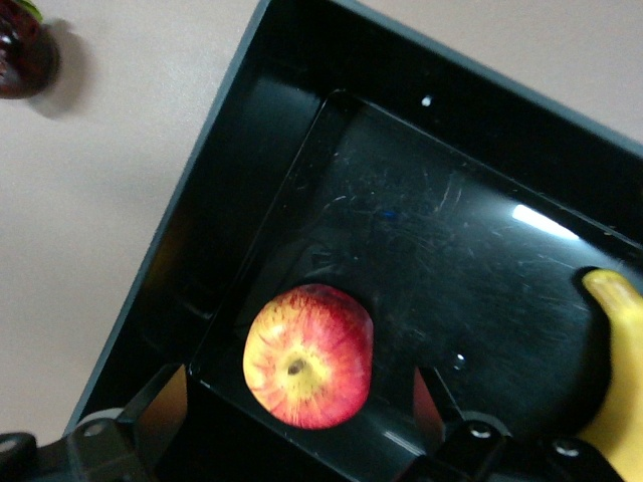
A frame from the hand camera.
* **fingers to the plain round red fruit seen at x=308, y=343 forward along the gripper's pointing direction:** 2.4 centimeters
